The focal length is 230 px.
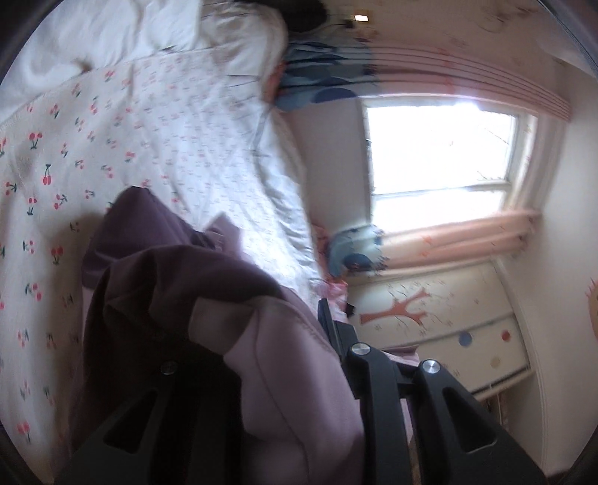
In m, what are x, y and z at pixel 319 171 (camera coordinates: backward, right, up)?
(-1.225, 0.105, 0.435)

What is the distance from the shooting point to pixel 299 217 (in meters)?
1.042

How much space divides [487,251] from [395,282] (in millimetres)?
948

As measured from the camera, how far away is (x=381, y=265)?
1.687 metres

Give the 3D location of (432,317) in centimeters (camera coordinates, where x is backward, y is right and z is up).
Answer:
(-170.1, 114.6, -58.9)

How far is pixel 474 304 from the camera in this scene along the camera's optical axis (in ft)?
5.354

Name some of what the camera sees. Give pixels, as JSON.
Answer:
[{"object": "purple garment", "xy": [283, 366]}, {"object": "cherry-print bedspread", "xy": [111, 141]}]

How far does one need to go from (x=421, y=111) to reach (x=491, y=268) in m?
1.758

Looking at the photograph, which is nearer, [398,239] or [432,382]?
[432,382]

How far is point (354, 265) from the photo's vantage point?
1.669m

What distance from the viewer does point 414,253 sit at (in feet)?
5.187

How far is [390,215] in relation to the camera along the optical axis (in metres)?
1.534

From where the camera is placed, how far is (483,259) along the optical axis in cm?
183.3

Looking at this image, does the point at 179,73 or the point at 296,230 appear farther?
the point at 296,230

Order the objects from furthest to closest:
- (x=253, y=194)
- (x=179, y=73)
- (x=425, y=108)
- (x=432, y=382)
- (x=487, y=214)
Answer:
(x=487, y=214) → (x=425, y=108) → (x=253, y=194) → (x=179, y=73) → (x=432, y=382)

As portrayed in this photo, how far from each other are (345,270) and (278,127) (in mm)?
1143

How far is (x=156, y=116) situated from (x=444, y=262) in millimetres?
2014

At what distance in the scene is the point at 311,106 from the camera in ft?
3.072
